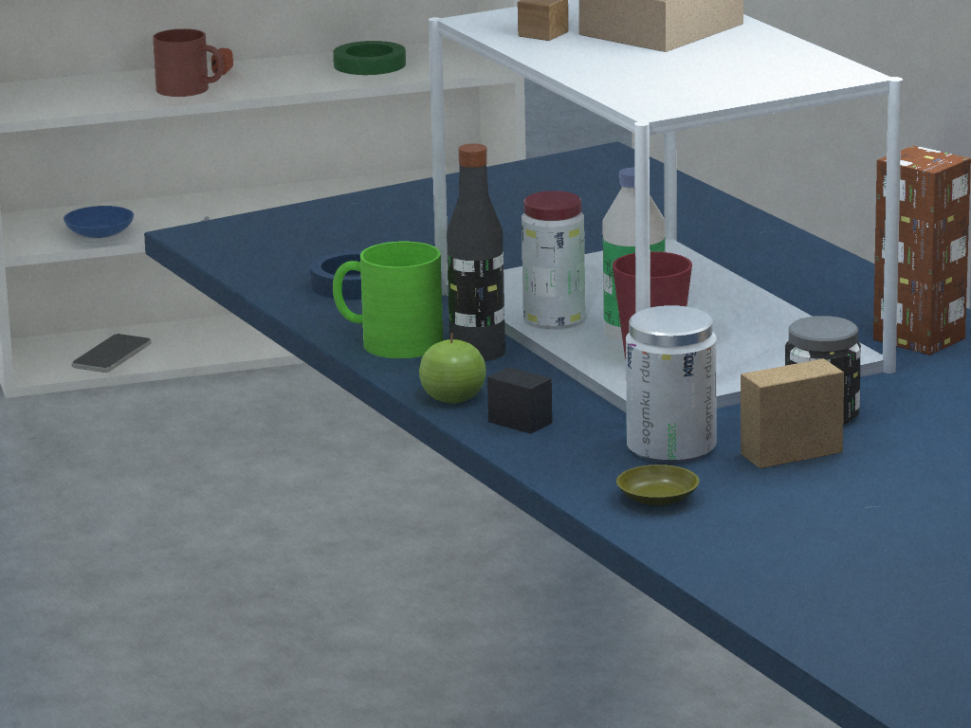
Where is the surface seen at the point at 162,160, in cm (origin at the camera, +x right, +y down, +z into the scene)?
(-52.0, -32.8, 540.3)

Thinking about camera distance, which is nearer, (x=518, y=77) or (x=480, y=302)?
(x=480, y=302)

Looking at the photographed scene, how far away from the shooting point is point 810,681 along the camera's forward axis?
2.88m

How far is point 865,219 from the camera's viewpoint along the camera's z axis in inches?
201.95

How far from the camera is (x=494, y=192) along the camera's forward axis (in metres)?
4.14

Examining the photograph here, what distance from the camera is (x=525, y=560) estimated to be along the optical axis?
461.7 cm

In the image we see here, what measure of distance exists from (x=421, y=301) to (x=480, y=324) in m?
0.07

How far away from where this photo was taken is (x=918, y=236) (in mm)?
3551

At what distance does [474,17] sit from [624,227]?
12.30 inches

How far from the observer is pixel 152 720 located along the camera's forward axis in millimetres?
4191

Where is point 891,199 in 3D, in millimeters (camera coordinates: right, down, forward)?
(420, -170, 3472)

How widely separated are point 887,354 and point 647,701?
833mm

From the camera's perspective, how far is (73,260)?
5421mm

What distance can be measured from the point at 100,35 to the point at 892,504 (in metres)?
2.40

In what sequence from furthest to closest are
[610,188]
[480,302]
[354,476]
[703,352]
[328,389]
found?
[328,389], [354,476], [610,188], [480,302], [703,352]

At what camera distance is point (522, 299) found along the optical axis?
12.273ft

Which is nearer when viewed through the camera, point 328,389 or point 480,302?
point 480,302
